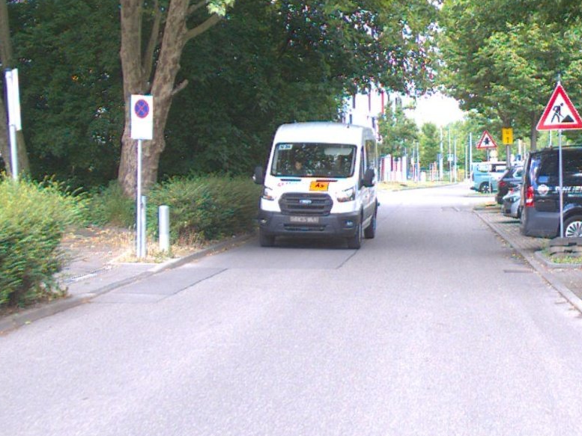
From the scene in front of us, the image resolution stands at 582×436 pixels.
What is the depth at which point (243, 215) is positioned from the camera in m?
26.9

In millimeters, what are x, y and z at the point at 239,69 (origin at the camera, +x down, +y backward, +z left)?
(-3954, -34101, 1412)

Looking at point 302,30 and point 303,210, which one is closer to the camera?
point 303,210

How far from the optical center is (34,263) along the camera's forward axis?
42.1ft

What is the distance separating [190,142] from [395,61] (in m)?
6.70

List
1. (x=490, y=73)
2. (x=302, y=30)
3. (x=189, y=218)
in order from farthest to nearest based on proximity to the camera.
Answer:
(x=490, y=73) → (x=302, y=30) → (x=189, y=218)

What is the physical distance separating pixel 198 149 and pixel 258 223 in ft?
16.6

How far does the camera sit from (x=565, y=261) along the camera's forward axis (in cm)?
1841

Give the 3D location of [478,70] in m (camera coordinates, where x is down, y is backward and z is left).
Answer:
(-5.68, -48.34, -7.53)

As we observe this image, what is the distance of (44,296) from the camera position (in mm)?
13540

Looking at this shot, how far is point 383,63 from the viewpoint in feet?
117

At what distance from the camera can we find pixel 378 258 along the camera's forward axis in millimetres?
21150

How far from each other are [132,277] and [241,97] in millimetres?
18703

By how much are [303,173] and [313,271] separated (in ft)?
19.4

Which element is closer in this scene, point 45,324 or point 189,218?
point 45,324

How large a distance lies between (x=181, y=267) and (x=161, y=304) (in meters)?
5.39

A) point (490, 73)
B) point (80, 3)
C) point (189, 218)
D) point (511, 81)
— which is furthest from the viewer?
point (490, 73)

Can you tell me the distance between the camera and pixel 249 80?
1275 inches

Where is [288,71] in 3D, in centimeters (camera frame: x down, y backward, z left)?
(-417, -3630, 8)

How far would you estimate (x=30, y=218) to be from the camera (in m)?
12.4

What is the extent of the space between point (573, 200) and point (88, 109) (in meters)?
14.2

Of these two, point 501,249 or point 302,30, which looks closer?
point 501,249

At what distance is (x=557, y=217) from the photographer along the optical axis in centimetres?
2193
